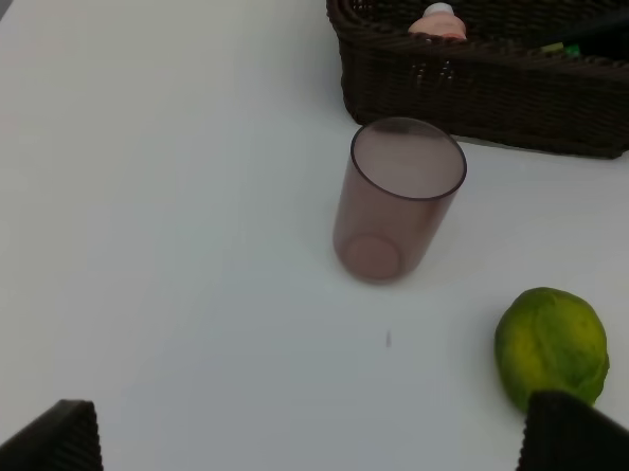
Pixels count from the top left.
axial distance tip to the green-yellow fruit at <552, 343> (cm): 21.1
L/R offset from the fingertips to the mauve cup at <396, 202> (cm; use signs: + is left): -5.4
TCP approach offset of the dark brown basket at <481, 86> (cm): 38.3
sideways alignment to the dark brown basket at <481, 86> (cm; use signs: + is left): -13.5
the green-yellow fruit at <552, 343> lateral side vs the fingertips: right
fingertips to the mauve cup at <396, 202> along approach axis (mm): 237
